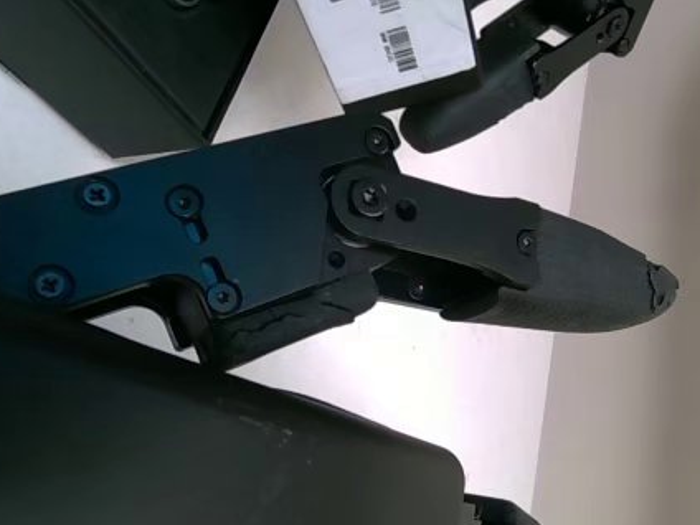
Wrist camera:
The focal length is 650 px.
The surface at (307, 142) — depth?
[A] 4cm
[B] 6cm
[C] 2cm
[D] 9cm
D
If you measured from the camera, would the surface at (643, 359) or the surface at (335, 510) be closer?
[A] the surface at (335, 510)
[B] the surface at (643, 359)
A
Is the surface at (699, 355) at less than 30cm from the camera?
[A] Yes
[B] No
B
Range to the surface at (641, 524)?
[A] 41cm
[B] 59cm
B
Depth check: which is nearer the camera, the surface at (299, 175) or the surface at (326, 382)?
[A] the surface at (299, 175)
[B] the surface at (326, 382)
A
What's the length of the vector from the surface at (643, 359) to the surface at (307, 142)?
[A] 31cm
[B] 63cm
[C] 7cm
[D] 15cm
B
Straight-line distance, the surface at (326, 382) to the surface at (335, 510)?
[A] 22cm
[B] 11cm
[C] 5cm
A
